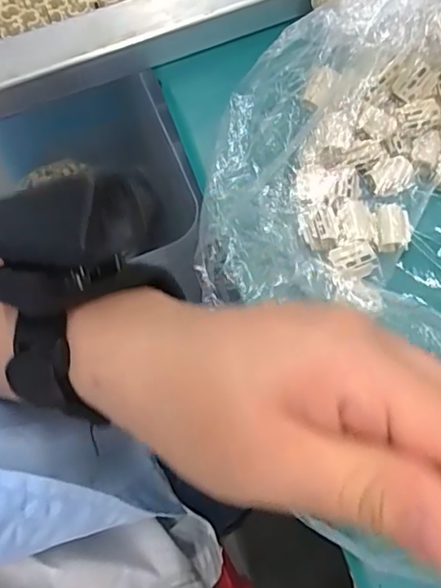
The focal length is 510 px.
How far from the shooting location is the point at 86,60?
290 mm

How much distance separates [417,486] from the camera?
0.131m

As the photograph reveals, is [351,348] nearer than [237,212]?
Yes

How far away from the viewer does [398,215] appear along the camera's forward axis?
249 millimetres

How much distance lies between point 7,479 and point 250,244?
5.59 inches

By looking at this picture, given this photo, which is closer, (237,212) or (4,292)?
(4,292)

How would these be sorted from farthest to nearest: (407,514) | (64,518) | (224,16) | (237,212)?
(224,16), (237,212), (64,518), (407,514)

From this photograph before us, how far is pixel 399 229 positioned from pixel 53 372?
0.169m

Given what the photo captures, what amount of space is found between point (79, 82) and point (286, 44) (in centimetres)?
13.2

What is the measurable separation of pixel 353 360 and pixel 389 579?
0.125 metres

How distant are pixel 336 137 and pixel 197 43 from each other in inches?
4.83

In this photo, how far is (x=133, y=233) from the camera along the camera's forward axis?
0.571 feet

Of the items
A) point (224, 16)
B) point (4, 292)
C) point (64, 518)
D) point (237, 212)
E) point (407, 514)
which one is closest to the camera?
point (407, 514)

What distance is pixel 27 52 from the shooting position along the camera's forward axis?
293 mm

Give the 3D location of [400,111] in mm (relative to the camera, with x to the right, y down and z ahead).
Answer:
(95, -97, 256)

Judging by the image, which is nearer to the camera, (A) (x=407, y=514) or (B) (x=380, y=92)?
(A) (x=407, y=514)

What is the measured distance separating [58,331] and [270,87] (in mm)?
165

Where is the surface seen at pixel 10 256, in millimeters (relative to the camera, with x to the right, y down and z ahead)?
(-71, -14, 177)

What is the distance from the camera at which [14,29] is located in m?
0.310

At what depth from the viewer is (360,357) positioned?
0.459ft

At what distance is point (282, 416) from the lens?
5.56 inches

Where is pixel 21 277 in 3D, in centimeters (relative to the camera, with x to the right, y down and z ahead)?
(-6.5, -0.7, 17.2)

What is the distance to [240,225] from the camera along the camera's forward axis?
0.262 metres
